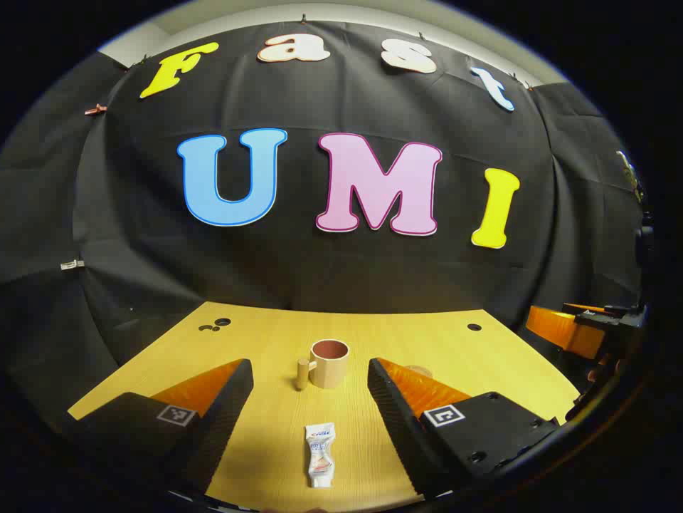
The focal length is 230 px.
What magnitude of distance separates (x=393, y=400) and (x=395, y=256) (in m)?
0.586

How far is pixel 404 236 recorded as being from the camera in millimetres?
635

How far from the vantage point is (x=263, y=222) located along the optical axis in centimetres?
59.6

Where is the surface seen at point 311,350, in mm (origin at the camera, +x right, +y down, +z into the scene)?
(-51, 192, 378)

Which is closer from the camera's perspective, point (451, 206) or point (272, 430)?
point (272, 430)

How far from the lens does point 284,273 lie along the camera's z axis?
2.163 feet

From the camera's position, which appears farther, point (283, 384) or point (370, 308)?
point (370, 308)

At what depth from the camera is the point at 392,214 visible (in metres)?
0.612

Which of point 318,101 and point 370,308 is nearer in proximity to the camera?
point 318,101

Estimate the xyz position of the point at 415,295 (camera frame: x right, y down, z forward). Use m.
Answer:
(0.245, 0.140, 0.706)

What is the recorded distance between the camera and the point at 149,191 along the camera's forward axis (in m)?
0.502

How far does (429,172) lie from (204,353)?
0.788 m

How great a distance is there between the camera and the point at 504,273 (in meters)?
0.696

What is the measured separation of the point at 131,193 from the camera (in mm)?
486

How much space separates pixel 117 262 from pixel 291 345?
654mm

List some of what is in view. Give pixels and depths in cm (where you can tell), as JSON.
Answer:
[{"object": "white toothpaste tube", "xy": [319, 454]}, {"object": "wooden desktop", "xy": [277, 335], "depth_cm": 55.7}, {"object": "beige cup", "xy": [329, 363], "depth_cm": 36.7}]

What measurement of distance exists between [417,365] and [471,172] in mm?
625

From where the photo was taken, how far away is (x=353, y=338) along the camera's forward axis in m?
0.580
